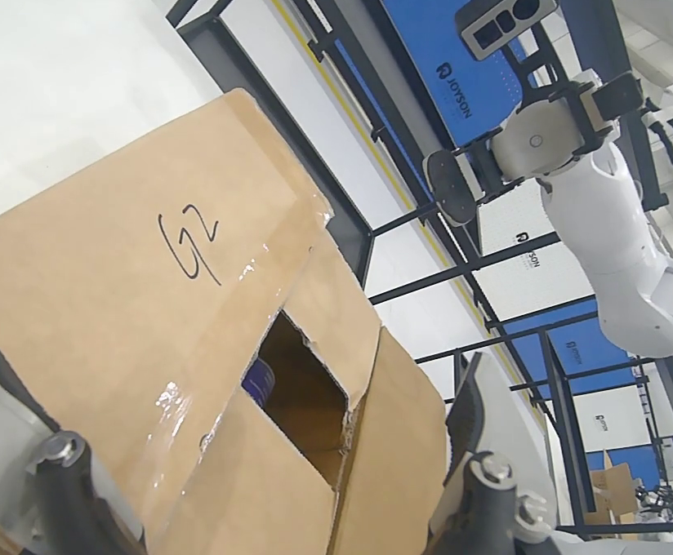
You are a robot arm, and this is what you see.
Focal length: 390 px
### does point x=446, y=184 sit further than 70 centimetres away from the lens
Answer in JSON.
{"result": false}

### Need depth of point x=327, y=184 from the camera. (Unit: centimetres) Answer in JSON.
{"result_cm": 124.3}

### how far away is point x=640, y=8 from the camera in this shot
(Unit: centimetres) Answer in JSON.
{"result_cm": 476.4}

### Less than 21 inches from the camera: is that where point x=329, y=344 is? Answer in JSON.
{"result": true}

